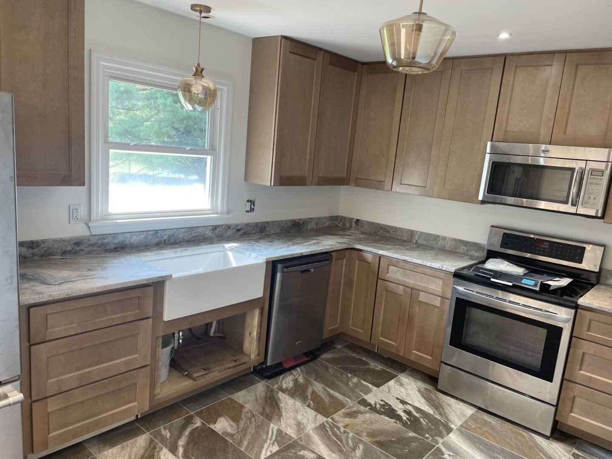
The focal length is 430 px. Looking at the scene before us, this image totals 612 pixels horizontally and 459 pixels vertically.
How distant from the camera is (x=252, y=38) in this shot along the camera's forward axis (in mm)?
3211

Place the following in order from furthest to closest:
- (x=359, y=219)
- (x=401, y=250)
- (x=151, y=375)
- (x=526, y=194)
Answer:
(x=359, y=219) > (x=401, y=250) > (x=526, y=194) > (x=151, y=375)

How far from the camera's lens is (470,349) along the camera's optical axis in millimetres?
2910

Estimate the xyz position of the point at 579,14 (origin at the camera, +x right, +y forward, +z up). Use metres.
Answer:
(1.35, 2.13, 1.06)

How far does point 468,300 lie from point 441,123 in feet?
4.44

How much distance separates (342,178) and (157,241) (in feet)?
5.61

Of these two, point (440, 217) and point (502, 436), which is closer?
point (502, 436)

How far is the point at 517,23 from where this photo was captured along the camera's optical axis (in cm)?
235

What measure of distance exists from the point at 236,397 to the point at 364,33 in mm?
2503

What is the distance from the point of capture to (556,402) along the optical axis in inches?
103

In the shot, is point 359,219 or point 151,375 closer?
point 151,375

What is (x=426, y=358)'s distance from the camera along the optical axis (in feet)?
10.5

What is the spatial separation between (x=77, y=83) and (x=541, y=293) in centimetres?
281

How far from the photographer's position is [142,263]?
2.45 meters

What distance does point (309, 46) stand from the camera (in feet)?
10.6

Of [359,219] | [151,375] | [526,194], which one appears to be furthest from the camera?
[359,219]

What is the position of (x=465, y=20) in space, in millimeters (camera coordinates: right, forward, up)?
(876, 2375, 1147)

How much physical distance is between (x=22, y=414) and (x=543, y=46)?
3485 mm

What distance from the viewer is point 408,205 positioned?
383cm

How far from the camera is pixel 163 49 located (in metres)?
2.72

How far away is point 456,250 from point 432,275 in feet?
1.94

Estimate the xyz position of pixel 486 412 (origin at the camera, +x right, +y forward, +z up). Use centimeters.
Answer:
(120, 288, -122)

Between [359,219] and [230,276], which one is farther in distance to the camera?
[359,219]
